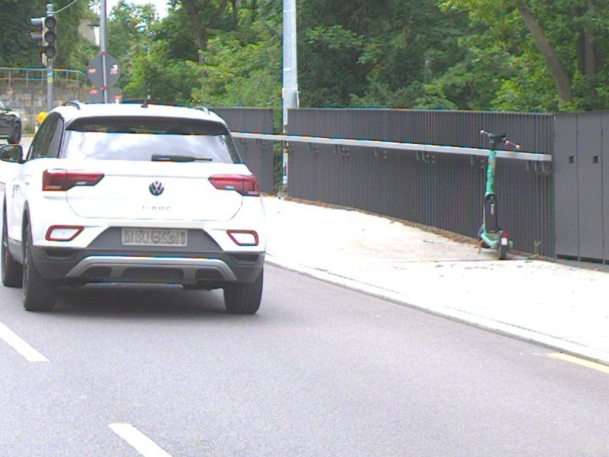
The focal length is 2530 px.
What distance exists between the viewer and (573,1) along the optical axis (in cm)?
2754

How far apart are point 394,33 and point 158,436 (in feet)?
108

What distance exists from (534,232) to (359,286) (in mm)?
4378

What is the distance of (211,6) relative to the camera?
65404 millimetres

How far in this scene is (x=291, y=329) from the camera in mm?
17926

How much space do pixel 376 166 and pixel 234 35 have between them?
3974cm

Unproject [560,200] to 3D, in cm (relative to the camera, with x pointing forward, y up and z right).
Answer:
(2547, 28, 256)

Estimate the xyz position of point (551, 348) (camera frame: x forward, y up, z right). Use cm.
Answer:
(1712, -79, 165)

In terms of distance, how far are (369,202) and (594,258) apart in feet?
28.5

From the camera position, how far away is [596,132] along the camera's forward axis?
24197 mm

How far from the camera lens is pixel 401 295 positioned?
2108 cm

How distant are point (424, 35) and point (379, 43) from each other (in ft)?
20.5

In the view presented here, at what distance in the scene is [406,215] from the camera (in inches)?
1236

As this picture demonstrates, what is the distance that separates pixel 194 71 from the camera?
240 feet

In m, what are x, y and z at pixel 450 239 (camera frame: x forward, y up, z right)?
(27.91, -0.12, 1.60)

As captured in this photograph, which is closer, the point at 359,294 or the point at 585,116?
the point at 359,294

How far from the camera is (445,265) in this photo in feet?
80.9

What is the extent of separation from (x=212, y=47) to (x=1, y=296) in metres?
48.6

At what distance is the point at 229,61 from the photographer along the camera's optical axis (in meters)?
65.2
